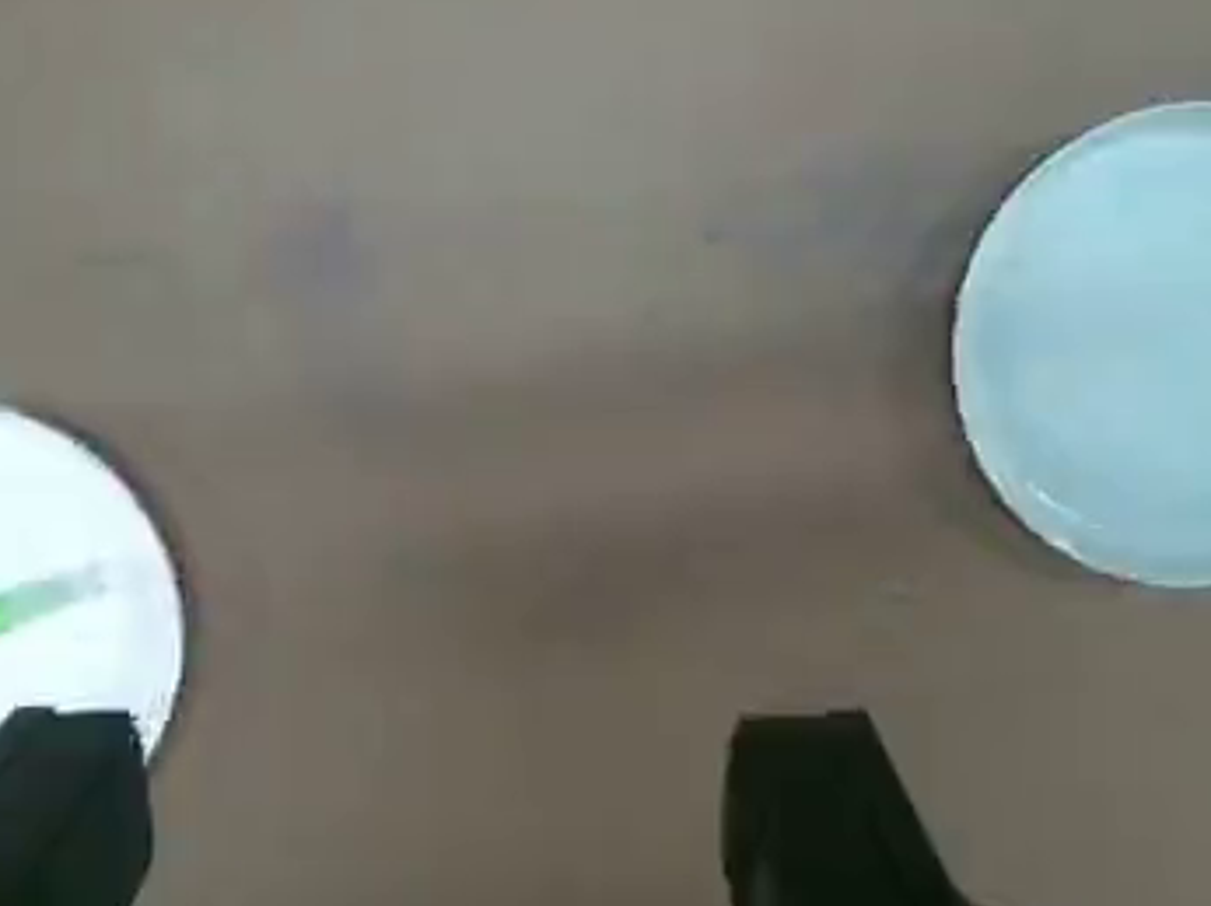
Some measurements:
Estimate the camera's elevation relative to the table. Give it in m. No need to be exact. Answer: 0.53
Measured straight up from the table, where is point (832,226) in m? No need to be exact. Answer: 0.00
